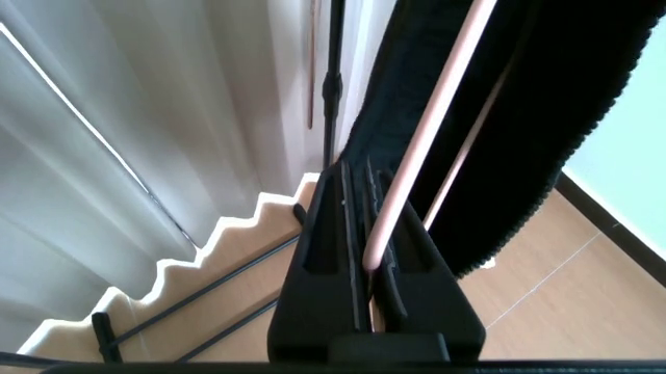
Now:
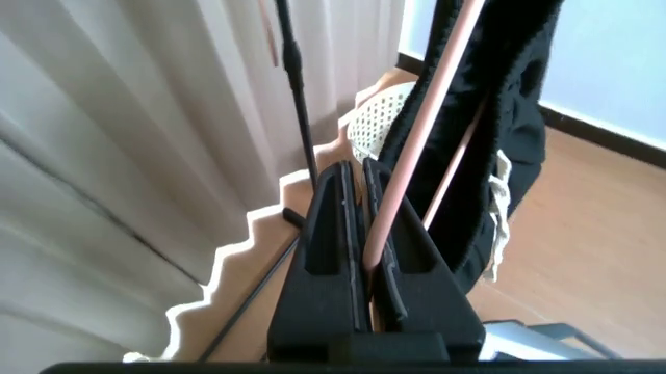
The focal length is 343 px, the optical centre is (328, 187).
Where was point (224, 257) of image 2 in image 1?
[225, 227]
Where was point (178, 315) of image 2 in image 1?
[167, 267]
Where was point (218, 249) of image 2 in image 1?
[221, 219]
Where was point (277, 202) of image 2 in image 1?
[291, 195]
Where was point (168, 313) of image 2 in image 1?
[158, 263]
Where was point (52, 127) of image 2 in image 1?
[93, 75]
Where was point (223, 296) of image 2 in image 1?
[213, 263]
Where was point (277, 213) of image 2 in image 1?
[288, 205]
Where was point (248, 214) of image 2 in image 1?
[260, 194]
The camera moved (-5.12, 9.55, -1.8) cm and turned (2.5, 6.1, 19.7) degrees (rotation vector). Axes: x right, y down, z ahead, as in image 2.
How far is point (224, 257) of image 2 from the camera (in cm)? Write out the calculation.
Match in image 1: (225, 227)
Lens distortion: small
With the camera's turn undone = (225, 227) rotated by (-2.5, -6.1, -19.7) degrees = (207, 284)
Shift in y = 284 - 257 = 27 px
Pixels from centre = 284 - 187 = 97 px
Depth = (focal length * move down - pixels from centre * move ahead) / shift = (343 * 9.55 - 97 * (-1.8)) / 27 = (3275.65 - (-174.6)) / 27 = 3450.25 / 27 = 127.8 cm
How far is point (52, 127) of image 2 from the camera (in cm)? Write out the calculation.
Match in image 1: (93, 75)
Lens distortion: small
With the camera's turn undone = (93, 75) rotated by (-2.5, -6.1, -19.7) degrees = (13, 181)
Shift in y = 181 - 127 = 54 px
Pixels from centre = 181 - 187 = -6 px
Depth = (focal length * move down - pixels from centre * move ahead) / shift = (343 * 9.55 - (-6) * (-1.8)) / 54 = (3275.65 - 10.8) / 54 = 3264.85 / 54 = 60.5 cm
